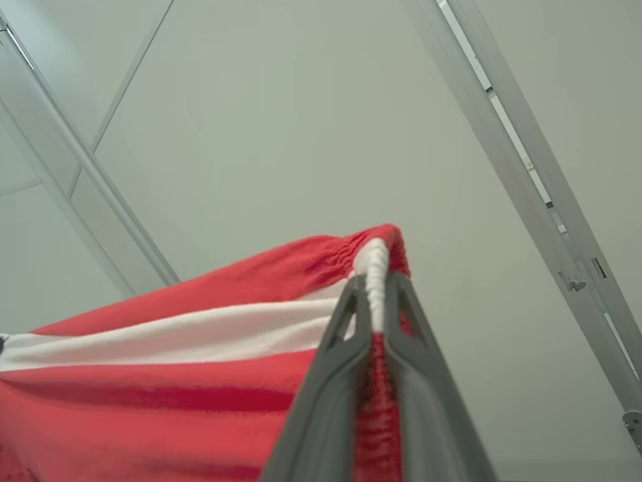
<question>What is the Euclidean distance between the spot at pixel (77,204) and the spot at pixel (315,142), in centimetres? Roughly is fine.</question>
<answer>~88cm</answer>
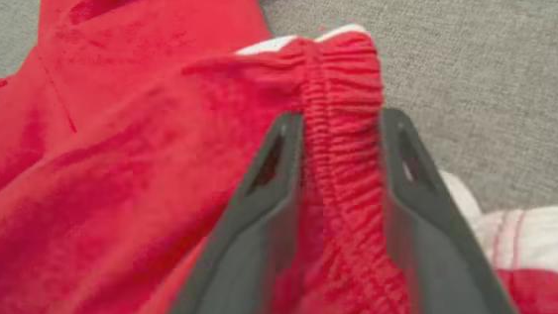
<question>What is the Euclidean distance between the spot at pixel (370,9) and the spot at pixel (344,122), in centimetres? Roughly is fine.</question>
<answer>~9cm</answer>
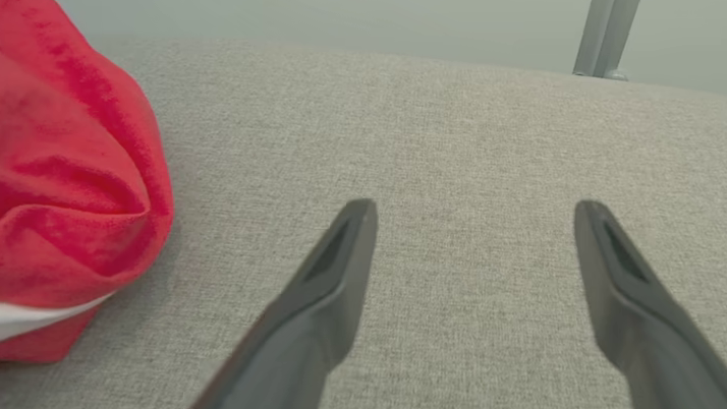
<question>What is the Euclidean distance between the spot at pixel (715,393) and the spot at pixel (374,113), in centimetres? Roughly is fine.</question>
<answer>~28cm</answer>
